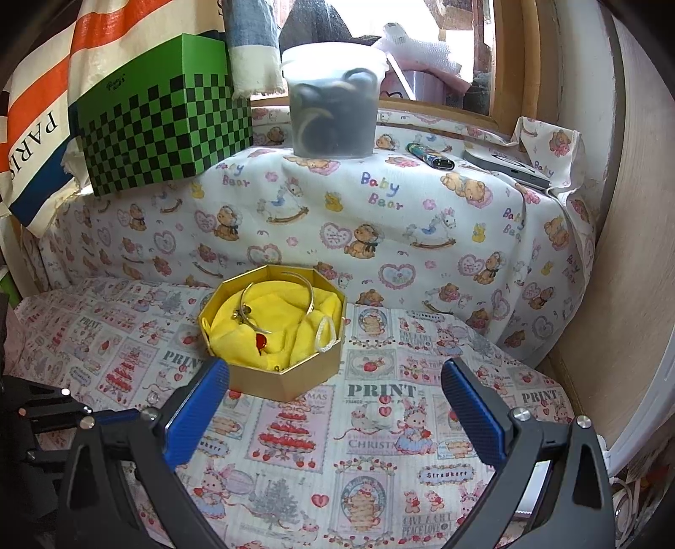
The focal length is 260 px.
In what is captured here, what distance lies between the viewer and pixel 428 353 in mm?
220

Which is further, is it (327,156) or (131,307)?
(131,307)

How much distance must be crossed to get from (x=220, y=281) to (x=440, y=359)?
25.0 cm

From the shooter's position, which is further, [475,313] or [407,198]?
[475,313]

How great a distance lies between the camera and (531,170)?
7.54 inches

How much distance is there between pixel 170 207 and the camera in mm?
223

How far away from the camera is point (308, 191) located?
204 mm

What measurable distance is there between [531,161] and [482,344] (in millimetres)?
232

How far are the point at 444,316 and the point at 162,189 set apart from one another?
0.330 meters

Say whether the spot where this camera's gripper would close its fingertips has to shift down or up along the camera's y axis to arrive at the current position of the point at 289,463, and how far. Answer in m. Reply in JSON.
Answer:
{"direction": "down", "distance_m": 0.081}

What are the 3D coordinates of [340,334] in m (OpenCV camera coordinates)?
(0.003, 0.035, 0.183)

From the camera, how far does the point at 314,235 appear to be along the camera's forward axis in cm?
23.1

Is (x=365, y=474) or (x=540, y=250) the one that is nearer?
(x=365, y=474)

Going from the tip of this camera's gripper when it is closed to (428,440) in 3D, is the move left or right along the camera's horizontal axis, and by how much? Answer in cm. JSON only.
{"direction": "right", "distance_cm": 6.5}

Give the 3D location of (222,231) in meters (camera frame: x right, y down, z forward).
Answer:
(-0.113, -0.053, 0.235)

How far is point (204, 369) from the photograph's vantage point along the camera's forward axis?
0.092 meters

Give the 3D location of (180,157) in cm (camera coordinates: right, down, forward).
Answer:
(-13.1, -10.8, 16.9)

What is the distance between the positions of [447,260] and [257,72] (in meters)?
0.258

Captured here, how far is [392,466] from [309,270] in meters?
0.184

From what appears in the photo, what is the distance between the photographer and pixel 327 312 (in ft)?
0.690

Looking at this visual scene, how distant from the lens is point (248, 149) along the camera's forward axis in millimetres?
247

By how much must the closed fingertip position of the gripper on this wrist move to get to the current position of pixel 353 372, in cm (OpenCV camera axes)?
(1.3, 3.4, 7.3)

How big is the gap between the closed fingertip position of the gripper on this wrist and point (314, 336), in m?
0.062

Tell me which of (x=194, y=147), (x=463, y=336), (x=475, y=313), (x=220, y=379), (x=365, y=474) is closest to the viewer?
(x=220, y=379)

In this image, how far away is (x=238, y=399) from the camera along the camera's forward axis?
0.177 meters

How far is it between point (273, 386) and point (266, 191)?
0.513ft

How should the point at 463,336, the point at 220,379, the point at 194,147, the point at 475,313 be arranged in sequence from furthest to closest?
the point at 475,313, the point at 463,336, the point at 194,147, the point at 220,379
